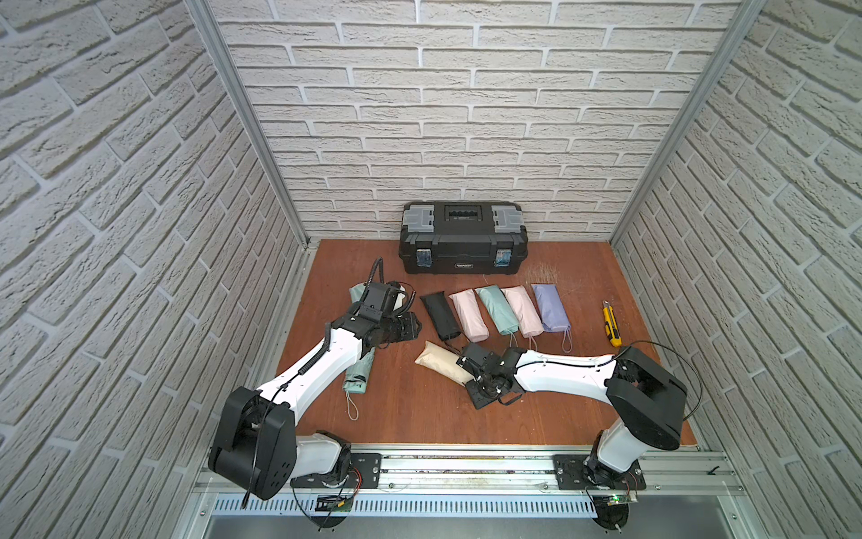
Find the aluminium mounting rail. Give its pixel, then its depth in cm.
(455, 484), 74.6 cm
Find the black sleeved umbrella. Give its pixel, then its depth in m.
(438, 307), 1.018 m
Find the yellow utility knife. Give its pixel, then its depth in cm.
(612, 328), 98.3 cm
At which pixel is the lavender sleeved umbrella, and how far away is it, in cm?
(554, 317), 99.4 cm
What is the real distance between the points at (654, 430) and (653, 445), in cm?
4.7
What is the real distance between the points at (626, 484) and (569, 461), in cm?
12.6
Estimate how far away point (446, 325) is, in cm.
97.6
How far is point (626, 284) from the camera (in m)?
1.17
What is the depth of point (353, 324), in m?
0.61
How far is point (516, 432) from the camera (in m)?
0.82
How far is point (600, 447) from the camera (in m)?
0.66
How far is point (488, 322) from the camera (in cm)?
100.9
